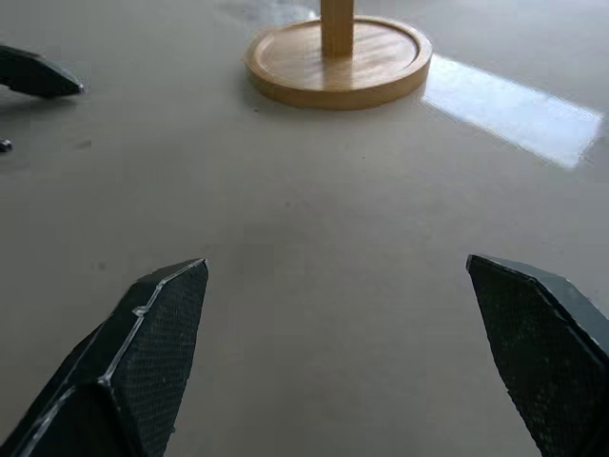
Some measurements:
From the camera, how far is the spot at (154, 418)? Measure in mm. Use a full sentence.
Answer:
The spot at (154, 418) has a depth from the camera of 67 millimeters.
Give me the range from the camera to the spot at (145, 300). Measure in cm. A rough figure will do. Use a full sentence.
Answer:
The spot at (145, 300) sits 7 centimeters from the camera.
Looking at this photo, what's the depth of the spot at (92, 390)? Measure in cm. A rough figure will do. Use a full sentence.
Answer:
The depth of the spot at (92, 390) is 6 centimeters.
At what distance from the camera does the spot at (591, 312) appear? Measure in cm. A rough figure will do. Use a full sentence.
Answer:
The spot at (591, 312) sits 7 centimeters from the camera.
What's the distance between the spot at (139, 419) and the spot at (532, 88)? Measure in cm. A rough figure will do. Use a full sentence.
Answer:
The segment joining the spot at (139, 419) and the spot at (532, 88) has a length of 27 centimeters.
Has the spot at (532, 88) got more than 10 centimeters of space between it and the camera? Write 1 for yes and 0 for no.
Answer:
1
